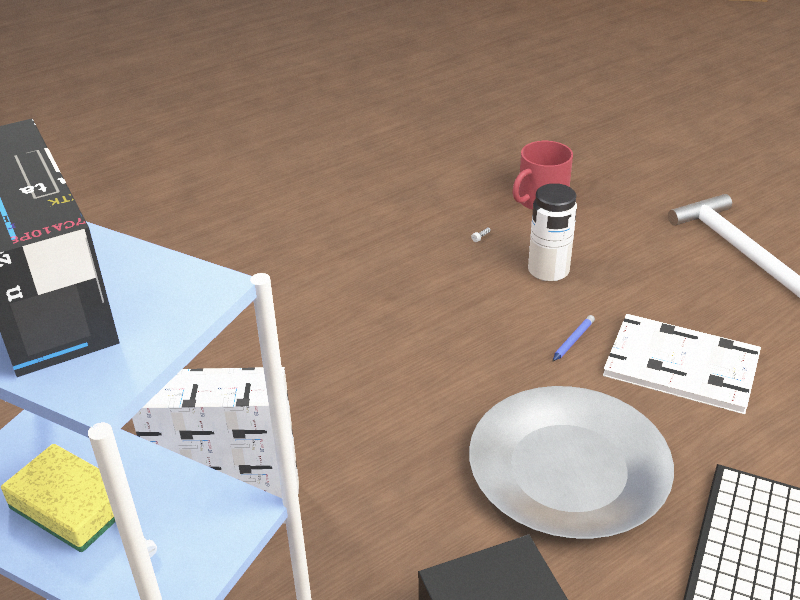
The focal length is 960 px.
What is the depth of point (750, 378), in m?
1.273
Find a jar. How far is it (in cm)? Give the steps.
Pixel: (552, 232)
Edges: (547, 280), (557, 183)
Apparent size = sqrt((557 - 547)^2 + (280 - 183)^2) = 98 px
Real size ≈ 14.8 cm
Distance = focal length * real size / apparent size = 960 * 14.8 / 98 = 145.0 cm
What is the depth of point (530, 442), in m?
1.203
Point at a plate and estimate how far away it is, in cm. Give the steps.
Pixel: (571, 462)
Edges: (470, 462), (672, 462)
Apparent size = 672 - 470 = 202 px
Real size ≈ 24.2 cm
Distance = focal length * real size / apparent size = 960 * 24.2 / 202 = 115.0 cm
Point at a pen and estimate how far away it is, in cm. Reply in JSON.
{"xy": [573, 337], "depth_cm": 134.8}
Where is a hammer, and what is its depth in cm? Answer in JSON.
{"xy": [735, 237], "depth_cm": 151.3}
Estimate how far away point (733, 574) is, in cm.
103.0
